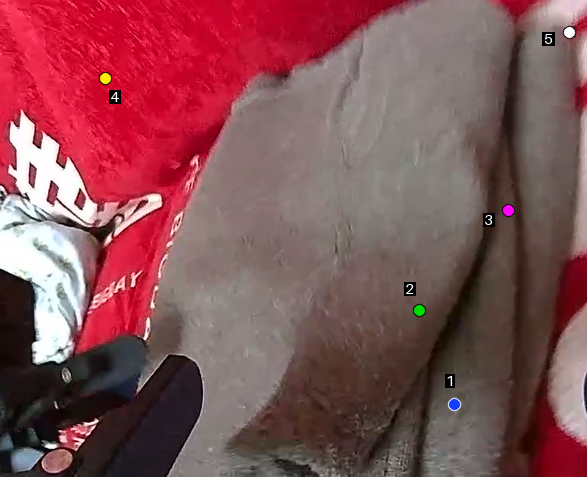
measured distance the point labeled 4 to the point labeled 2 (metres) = 0.345
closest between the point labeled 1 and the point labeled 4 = point labeled 1
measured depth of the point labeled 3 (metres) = 0.133
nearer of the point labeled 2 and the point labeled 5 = point labeled 2
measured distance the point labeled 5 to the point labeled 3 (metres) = 0.089
